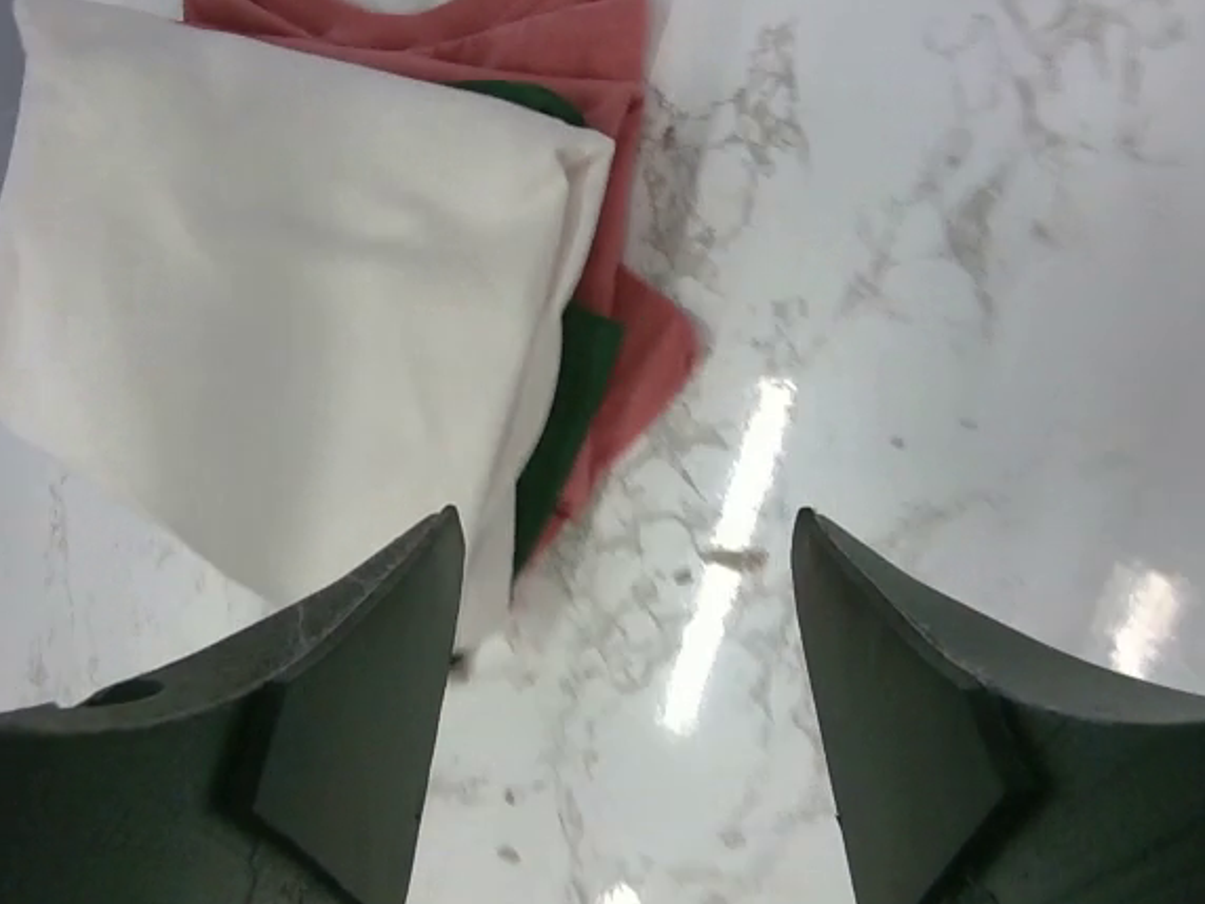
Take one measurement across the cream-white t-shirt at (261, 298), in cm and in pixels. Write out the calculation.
Real span ≈ 19.6 cm
Edge pixels: (202, 556), (318, 57)
Apparent span = √((318 − 202)² + (556 − 57)²) = 512 px
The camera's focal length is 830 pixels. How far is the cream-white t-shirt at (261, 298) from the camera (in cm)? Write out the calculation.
Depth = focal length × real span / apparent span = 830 × 19.6 / 512 = 31.8 cm
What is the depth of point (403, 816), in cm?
11.2
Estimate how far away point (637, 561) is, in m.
0.31
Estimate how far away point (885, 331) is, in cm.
27.2
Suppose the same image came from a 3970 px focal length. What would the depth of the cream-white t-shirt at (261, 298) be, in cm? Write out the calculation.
Depth = focal length × real span / apparent span = 3970 × 19.6 / 512 = 152.0 cm
